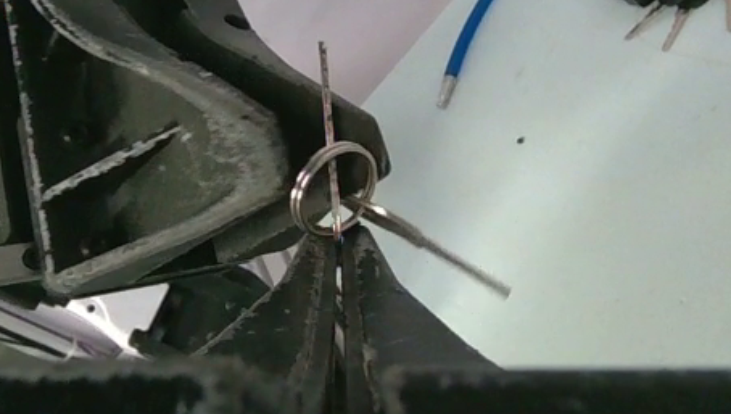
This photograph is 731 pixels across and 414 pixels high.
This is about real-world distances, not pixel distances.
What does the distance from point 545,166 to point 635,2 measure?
5.52 inches

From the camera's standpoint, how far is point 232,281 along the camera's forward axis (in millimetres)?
471

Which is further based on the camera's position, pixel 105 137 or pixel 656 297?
pixel 656 297

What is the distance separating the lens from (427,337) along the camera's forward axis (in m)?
0.087

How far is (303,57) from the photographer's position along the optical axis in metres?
0.757

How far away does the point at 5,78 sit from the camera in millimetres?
183

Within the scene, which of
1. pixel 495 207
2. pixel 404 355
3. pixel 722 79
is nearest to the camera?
pixel 404 355

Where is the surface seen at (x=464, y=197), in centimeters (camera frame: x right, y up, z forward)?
(7.8, 0.9, 55.2)

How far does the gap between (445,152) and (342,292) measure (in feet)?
1.638

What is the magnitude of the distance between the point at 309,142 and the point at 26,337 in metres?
0.656

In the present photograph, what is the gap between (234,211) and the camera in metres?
0.128

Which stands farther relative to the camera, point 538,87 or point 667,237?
point 538,87

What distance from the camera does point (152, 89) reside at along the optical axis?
149mm

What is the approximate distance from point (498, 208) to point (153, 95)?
0.399m

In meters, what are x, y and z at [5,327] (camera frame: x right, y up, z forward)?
(-0.359, -0.120, 0.685)

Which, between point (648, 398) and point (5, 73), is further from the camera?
point (5, 73)

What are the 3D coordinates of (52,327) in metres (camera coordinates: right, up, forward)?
(-0.319, -0.122, 0.701)

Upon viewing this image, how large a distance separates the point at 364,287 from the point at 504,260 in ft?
1.303

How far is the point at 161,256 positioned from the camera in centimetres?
14.8

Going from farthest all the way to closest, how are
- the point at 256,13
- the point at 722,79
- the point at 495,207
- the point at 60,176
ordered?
1. the point at 256,13
2. the point at 495,207
3. the point at 722,79
4. the point at 60,176

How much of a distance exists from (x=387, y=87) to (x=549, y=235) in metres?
0.301

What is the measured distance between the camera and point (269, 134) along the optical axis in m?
0.123

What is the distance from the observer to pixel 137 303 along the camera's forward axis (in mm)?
462
